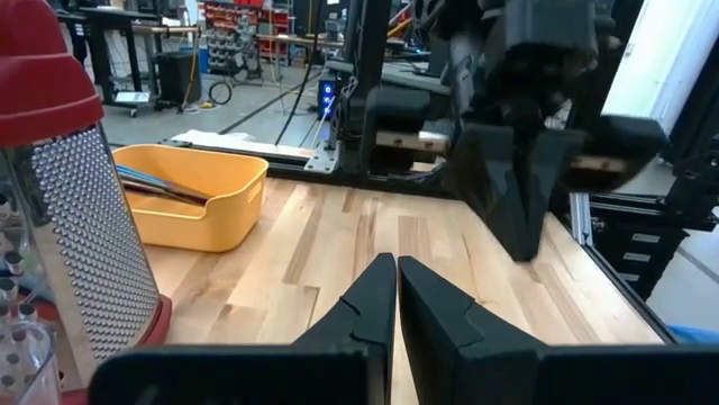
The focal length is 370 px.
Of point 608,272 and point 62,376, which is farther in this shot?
point 608,272

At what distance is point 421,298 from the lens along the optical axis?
3.08 inches

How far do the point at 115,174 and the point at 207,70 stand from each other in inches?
192.67

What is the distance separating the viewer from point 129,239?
26.3cm

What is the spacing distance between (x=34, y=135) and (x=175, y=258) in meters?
0.251

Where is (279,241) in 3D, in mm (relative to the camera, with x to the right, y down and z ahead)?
(-108, 45, 469)

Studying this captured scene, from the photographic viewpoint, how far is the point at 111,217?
0.242 m

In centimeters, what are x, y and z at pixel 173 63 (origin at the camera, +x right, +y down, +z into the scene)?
(-189.9, -142.9, 362.4)

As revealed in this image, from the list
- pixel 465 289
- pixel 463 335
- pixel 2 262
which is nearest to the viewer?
pixel 463 335

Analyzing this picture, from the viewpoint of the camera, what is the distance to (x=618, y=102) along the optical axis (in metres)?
3.456

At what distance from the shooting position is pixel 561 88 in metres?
0.222

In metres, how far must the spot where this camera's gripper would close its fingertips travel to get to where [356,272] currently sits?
0.323

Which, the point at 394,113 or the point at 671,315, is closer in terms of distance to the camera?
the point at 394,113

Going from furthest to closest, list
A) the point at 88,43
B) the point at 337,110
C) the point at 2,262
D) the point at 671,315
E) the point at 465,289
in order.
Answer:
1. the point at 88,43
2. the point at 671,315
3. the point at 337,110
4. the point at 465,289
5. the point at 2,262

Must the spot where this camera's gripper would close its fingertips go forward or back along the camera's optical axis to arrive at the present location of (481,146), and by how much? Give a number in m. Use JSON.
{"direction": "forward", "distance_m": 0.104}

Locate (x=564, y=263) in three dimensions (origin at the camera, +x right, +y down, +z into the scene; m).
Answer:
(0.272, 0.078, 0.488)

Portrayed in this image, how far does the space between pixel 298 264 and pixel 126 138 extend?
3.129 metres

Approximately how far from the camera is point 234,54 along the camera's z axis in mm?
4488

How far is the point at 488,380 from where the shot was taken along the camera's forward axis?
0.160 ft

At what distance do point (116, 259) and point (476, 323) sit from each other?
10.41 inches

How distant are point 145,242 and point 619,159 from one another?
464mm

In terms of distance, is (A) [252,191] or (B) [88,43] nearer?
(A) [252,191]

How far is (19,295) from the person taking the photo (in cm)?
20.3

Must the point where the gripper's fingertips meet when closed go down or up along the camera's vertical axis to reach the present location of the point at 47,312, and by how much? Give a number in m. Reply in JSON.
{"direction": "down", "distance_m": 0.043}

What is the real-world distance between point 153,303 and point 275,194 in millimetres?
310

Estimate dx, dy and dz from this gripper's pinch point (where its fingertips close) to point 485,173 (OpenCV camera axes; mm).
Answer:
(63, -38, 107)

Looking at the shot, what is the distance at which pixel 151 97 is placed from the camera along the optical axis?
364.7cm
